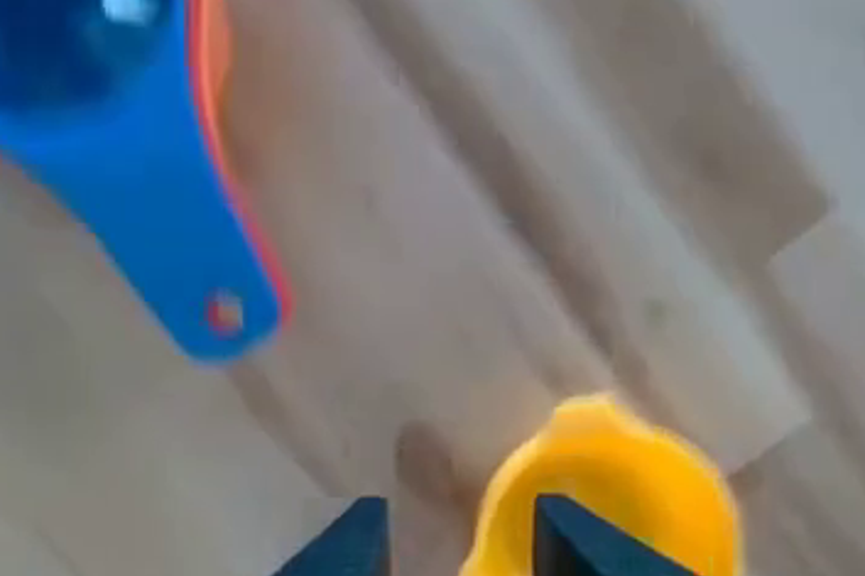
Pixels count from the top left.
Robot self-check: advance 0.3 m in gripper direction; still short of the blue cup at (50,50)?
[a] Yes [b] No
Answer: b
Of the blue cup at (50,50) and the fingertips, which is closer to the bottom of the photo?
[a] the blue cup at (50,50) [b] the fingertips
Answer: b
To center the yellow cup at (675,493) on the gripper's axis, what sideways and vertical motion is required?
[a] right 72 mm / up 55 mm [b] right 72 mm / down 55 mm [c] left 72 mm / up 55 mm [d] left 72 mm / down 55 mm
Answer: b
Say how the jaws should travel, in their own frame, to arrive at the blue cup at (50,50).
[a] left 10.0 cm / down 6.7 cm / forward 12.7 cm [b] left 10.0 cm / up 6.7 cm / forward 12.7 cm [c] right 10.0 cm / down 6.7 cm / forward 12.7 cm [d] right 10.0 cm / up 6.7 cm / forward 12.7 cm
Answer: b
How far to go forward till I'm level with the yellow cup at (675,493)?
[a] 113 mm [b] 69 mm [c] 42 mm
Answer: a
